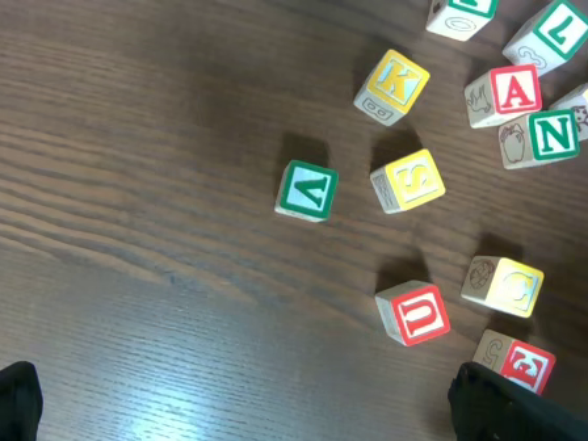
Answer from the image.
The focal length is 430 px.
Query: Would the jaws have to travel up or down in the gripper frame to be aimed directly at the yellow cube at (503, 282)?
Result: For pointing at the yellow cube at (503, 282), the required vertical shift in the gripper's frame is down.
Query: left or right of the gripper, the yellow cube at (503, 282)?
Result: right
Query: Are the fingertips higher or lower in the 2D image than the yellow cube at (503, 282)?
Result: The fingertips are lower in the 2D image.
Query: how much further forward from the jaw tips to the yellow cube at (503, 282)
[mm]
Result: Approximately 149 millimetres.
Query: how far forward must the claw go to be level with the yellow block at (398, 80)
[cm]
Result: 20.4 centimetres or so.
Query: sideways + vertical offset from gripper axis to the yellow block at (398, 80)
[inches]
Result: To line the gripper up with the yellow block at (398, 80) in its own frame, it should move 3.8 inches right and 1.7 inches up.
